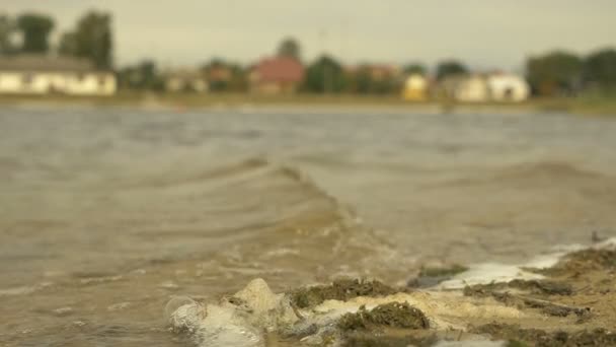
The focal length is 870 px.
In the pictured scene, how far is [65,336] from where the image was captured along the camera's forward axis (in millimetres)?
6035

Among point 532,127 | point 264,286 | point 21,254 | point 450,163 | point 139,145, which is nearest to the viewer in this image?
point 264,286

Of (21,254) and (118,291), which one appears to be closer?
(118,291)

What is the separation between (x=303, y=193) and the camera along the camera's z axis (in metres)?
14.8

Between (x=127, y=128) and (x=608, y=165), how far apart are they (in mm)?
26364

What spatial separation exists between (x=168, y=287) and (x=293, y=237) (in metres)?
2.95

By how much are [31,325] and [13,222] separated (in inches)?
238

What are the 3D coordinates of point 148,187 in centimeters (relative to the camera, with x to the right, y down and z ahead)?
(-315, 27, 1719)

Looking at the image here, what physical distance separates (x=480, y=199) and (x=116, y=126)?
106 ft

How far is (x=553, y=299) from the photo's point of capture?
6504mm

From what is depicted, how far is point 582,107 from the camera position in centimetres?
7931

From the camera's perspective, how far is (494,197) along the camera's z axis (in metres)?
15.1

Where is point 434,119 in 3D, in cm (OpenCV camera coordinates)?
(926, -398, 6388)

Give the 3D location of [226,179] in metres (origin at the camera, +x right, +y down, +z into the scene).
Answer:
(-1.72, 0.12, 18.39)

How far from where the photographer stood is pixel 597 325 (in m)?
5.60

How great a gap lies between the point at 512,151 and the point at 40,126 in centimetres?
2498

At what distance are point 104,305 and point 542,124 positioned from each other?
4998 centimetres

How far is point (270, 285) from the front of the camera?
7816 mm

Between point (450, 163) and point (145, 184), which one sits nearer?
point (145, 184)

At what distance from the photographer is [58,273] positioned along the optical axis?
848 centimetres

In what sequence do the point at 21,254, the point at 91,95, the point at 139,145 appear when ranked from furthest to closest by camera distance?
the point at 91,95 > the point at 139,145 > the point at 21,254

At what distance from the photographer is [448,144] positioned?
31922 millimetres
